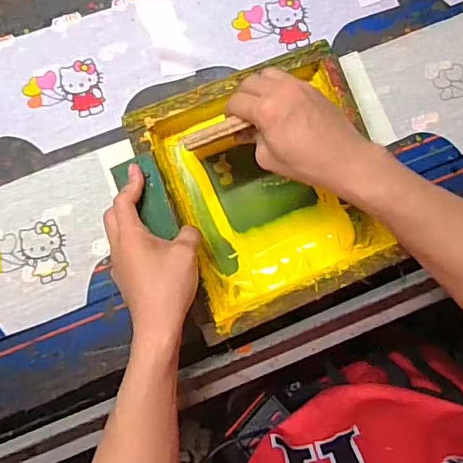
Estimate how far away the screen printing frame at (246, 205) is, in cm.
51.3
